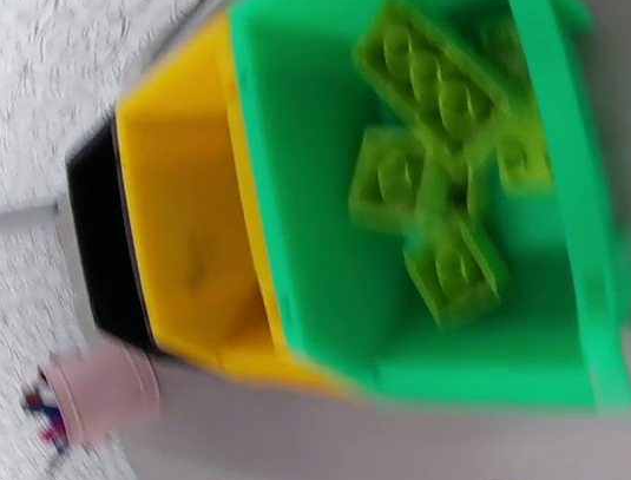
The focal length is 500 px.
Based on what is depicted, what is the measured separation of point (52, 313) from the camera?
69.5 centimetres

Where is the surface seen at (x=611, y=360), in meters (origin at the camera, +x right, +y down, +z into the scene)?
(0.076, 0.031, 0.109)

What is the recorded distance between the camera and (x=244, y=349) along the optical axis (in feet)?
0.91

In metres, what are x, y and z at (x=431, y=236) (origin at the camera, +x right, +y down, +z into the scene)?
(0.045, -0.002, 0.192)

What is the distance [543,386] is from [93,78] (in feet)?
1.46

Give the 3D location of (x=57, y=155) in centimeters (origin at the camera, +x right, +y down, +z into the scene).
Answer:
(-33.0, -11.0, 55.6)

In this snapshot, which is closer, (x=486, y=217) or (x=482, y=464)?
(x=486, y=217)

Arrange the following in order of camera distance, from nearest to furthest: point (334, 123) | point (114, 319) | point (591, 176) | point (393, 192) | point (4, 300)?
point (591, 176)
point (393, 192)
point (334, 123)
point (114, 319)
point (4, 300)

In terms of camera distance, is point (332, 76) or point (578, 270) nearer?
point (578, 270)

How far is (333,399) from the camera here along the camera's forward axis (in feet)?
0.97

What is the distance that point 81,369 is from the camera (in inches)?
17.39

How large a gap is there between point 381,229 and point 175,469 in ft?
1.45

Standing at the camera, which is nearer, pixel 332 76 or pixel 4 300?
pixel 332 76

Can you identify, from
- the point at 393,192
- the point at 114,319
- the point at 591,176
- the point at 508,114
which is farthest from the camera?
the point at 114,319

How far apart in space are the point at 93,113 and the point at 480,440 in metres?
0.48

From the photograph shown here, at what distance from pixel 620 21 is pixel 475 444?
0.21 metres

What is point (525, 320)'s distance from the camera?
19.4cm

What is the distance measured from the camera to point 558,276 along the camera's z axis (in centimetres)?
18.3

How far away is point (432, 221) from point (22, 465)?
2.403 ft

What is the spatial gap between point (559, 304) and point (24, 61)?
420 mm

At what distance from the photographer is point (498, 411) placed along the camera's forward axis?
216mm

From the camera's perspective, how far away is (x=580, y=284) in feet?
0.36

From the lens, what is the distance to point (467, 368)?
173 mm
